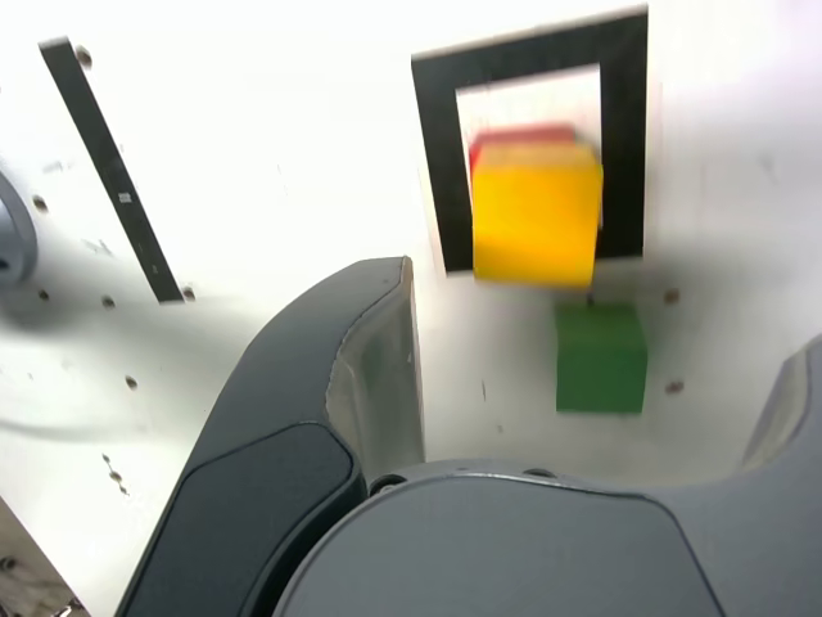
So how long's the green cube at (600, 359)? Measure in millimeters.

about 57mm

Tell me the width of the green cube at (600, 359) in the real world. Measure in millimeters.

about 40mm

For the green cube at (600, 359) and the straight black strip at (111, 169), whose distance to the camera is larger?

the straight black strip

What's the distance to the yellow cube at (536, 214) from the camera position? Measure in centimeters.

about 16.3cm

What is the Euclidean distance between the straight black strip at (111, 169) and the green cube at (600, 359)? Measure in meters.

about 0.280m

